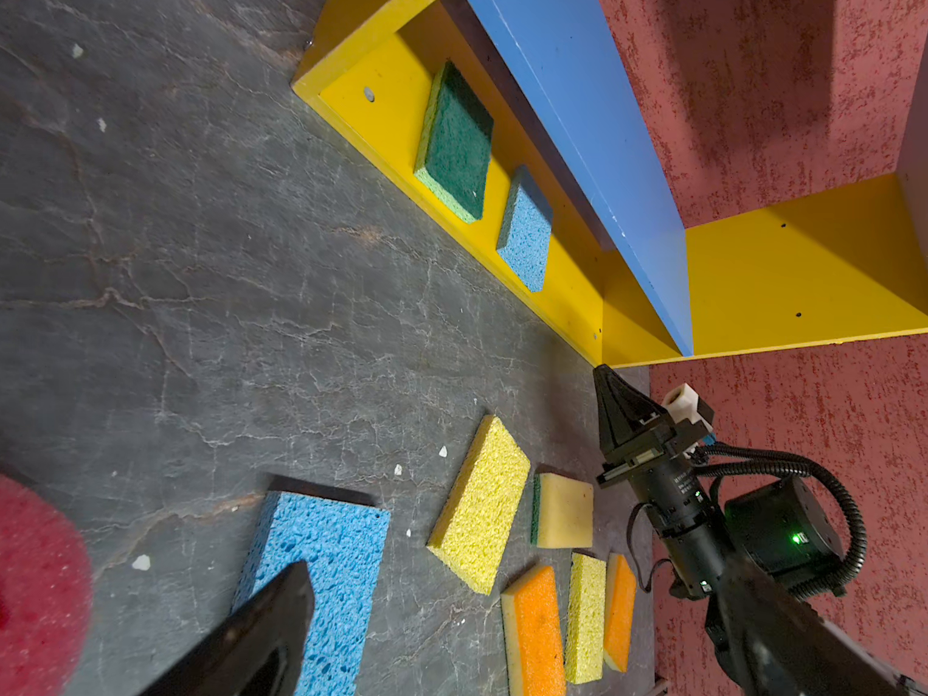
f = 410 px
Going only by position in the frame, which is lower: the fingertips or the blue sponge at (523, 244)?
The fingertips.
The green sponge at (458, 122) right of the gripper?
No.
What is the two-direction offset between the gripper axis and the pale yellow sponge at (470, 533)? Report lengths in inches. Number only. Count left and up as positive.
[+1.4, -7.4]
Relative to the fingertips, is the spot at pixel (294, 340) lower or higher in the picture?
Higher.
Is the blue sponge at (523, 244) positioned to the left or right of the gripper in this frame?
right
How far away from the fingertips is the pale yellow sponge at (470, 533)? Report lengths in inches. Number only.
10.1
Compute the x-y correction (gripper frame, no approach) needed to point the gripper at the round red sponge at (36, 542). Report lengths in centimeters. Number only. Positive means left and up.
[+15.1, -2.2]
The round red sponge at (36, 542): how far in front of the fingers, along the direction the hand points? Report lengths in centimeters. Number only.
3.1
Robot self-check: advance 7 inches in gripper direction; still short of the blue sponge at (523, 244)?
Yes.
